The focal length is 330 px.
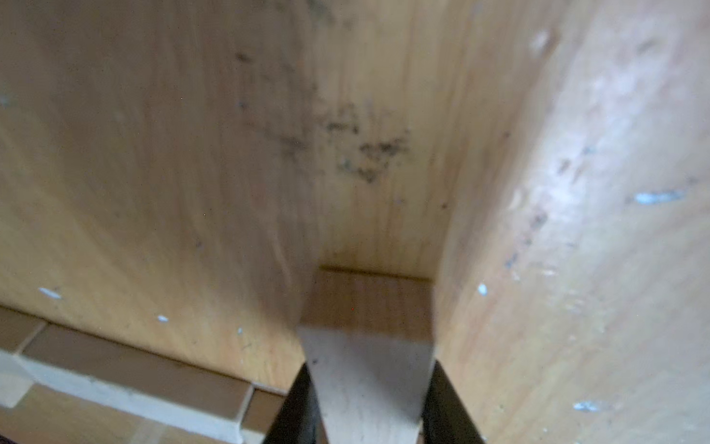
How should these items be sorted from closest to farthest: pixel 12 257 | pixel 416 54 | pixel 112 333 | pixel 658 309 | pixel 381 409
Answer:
pixel 416 54 < pixel 658 309 < pixel 381 409 < pixel 12 257 < pixel 112 333

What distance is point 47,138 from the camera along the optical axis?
0.232 feet

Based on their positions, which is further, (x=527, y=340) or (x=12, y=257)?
(x=12, y=257)

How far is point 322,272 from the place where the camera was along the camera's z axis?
7.5cm

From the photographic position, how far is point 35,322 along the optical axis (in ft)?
0.45

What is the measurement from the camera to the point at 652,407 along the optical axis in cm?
9.1

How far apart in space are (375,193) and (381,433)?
73mm

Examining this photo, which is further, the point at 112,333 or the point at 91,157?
the point at 112,333

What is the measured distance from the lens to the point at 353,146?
0.183 ft

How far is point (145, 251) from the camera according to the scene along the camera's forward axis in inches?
3.61

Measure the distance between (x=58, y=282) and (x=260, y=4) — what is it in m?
0.12

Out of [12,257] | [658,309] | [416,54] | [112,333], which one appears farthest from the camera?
[112,333]

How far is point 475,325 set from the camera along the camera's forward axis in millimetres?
82

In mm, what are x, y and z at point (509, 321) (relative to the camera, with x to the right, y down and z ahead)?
(37, 22, 78)

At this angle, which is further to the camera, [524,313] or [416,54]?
[524,313]

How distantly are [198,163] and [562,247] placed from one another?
2.88 inches

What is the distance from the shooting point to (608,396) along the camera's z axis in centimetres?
9.2

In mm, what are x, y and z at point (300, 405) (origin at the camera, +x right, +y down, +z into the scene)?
(-12, 39, 79)

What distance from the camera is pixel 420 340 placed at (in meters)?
0.07

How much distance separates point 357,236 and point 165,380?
0.11 m

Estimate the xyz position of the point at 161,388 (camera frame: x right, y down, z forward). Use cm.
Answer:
(-7.4, 5.8, 13.1)

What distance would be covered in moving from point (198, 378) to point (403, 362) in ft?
0.33

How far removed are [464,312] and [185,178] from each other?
0.228ft
